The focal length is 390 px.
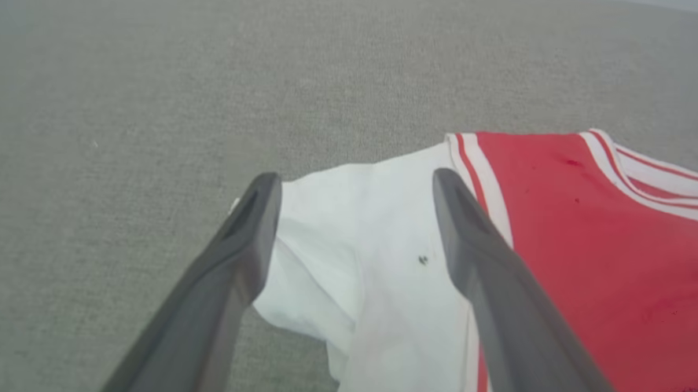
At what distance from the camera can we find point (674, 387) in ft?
0.42

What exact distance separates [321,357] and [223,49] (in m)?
0.21

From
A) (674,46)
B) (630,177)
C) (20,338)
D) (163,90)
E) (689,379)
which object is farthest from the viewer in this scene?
(674,46)

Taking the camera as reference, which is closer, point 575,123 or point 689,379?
point 689,379

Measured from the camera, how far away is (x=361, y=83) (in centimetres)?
25.2

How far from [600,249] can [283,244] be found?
0.15 metres

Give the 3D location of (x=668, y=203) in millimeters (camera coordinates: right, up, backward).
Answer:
(171, -5, -193)

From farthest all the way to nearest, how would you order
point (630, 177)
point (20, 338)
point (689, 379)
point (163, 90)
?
point (163, 90)
point (630, 177)
point (20, 338)
point (689, 379)

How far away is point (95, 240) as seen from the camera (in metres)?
0.19

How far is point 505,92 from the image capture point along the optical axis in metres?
0.25

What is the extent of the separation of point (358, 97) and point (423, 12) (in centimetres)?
12.8

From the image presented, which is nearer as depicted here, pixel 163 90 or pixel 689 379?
pixel 689 379

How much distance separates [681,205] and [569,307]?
0.10 m

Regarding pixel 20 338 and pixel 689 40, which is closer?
pixel 20 338

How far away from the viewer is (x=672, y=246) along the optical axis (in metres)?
0.17

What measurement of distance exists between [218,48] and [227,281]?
0.24 m

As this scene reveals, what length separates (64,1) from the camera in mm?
322

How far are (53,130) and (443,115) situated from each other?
0.762 ft

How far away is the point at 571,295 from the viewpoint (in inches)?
6.34

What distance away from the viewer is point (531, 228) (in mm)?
181

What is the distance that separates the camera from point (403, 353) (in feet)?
0.55

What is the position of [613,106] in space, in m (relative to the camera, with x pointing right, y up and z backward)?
(0.180, 0.060, -0.245)

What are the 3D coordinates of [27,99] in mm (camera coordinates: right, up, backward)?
(-204, 61, -246)
